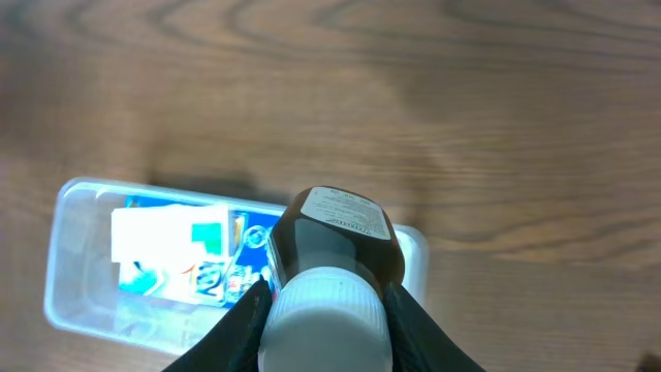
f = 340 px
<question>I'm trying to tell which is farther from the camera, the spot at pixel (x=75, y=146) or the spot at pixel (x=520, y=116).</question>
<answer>My answer is the spot at pixel (x=75, y=146).</answer>
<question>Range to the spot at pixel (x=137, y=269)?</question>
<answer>Looks like 359mm.</answer>
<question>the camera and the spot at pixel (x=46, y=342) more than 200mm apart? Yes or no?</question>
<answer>Yes.</answer>
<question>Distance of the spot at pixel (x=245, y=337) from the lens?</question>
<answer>Maybe 72mm.</answer>
